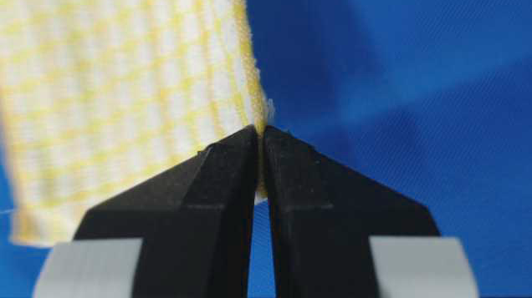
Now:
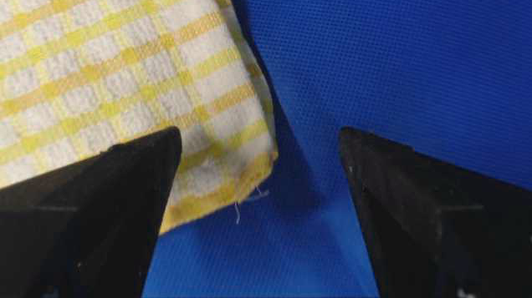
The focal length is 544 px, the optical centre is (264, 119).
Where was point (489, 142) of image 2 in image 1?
out of view
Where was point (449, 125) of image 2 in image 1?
out of view
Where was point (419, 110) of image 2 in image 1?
out of view
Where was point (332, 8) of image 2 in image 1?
out of view
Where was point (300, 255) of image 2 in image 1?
out of view
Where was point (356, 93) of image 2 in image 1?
out of view
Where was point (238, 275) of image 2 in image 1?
out of view
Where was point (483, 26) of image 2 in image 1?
out of view
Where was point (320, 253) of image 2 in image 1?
out of view
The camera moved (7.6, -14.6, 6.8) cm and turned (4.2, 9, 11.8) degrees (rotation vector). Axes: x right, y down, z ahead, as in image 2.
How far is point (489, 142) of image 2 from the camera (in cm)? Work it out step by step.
Same point in image 1: out of view, so can't triangulate
Depth ≈ 18.6 cm
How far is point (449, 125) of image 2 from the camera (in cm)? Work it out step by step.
Same point in image 1: out of view, so can't triangulate
Depth ≈ 18.7 cm
